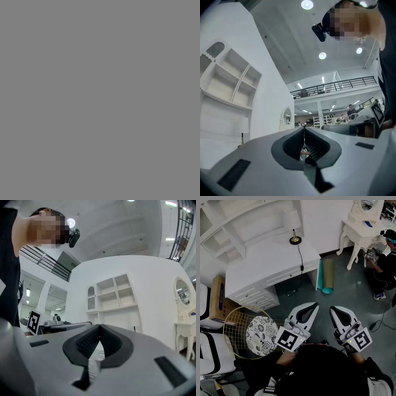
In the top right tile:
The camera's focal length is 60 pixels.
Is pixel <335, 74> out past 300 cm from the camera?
Yes
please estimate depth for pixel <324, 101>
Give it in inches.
146.0 in
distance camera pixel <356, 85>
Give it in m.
2.945 m
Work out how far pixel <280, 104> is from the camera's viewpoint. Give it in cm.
163.6 cm
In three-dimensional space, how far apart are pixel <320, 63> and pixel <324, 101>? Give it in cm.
328.8 cm
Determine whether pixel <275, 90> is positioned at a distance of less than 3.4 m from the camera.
Yes
